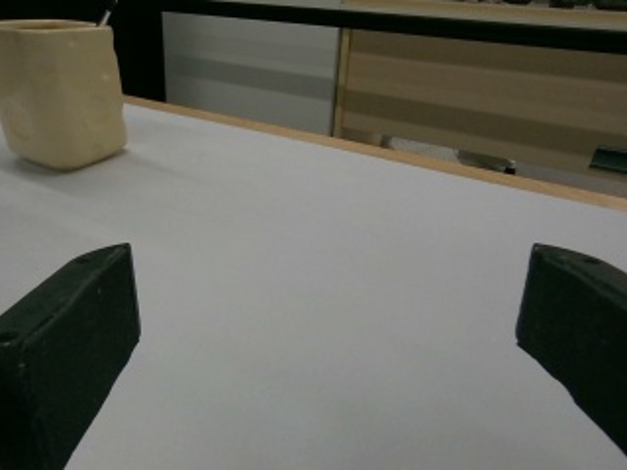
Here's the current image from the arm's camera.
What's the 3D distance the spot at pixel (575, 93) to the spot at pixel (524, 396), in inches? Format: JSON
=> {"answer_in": 51.5}
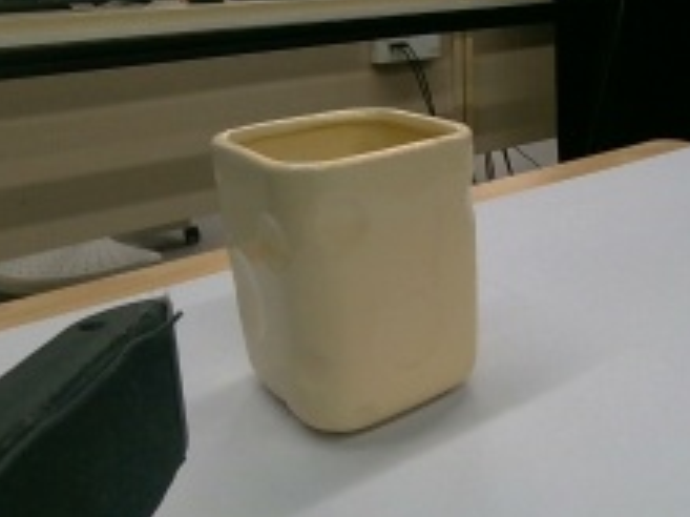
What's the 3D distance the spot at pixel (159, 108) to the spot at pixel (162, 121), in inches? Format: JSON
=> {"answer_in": 1.0}
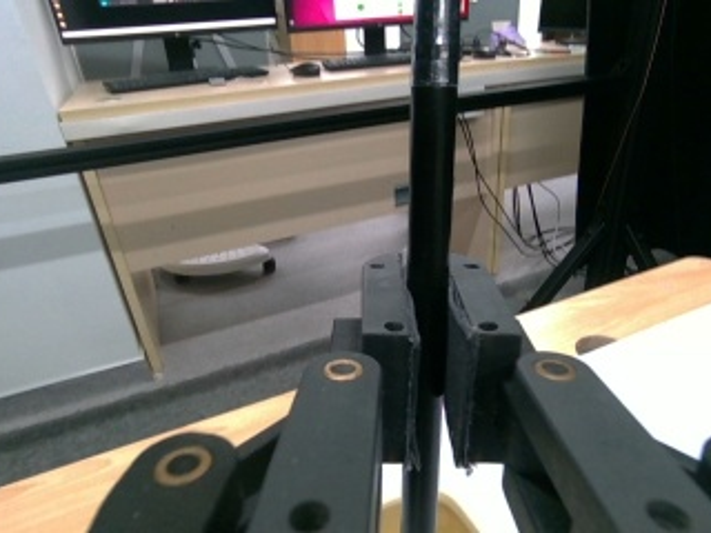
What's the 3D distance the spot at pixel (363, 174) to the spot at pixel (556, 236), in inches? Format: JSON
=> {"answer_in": 38.3}
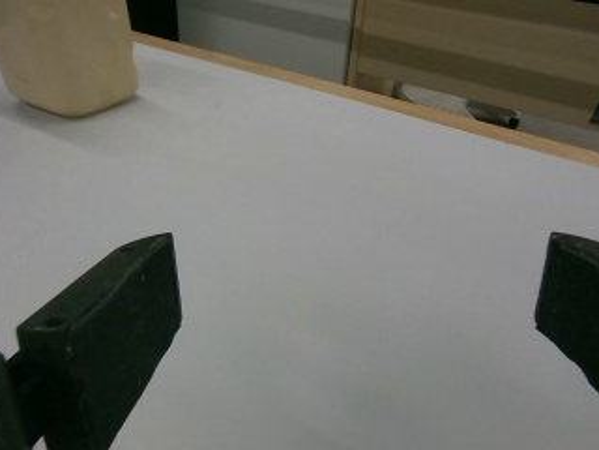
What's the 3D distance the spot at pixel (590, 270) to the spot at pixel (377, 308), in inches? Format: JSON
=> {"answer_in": 4.8}
